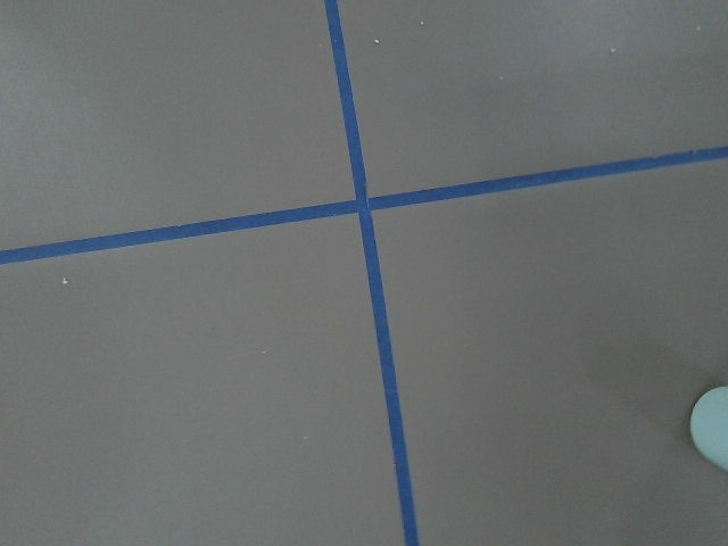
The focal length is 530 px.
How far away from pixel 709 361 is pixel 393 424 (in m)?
0.247

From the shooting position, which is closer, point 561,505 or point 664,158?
point 561,505

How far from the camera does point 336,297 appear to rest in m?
0.394

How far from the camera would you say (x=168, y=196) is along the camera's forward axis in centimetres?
39.5

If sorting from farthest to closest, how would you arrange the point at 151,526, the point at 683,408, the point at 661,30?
the point at 661,30, the point at 683,408, the point at 151,526

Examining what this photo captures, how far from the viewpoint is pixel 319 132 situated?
0.405 m

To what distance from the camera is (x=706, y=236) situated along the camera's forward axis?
1.348 ft

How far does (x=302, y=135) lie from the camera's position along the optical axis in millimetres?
404

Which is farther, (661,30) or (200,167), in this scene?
(661,30)

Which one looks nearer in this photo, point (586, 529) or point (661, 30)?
point (586, 529)

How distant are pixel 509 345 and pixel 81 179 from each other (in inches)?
13.51

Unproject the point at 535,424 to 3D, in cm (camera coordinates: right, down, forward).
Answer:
(12.7, 11.1, 39.2)

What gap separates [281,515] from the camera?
0.377 meters

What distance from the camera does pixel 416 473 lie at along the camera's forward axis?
15.14 inches

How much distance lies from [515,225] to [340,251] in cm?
13.6

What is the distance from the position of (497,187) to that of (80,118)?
0.322 m

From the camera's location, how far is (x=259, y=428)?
382 millimetres

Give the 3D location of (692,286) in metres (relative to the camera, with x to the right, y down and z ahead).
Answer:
(0.253, 0.008, 0.407)

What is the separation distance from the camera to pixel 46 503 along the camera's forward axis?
371mm

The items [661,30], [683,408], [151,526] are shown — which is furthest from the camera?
[661,30]

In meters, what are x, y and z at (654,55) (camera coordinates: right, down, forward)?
(0.234, -0.177, 0.423)

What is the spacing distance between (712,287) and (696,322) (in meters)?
0.031

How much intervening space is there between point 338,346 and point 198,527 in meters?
0.161
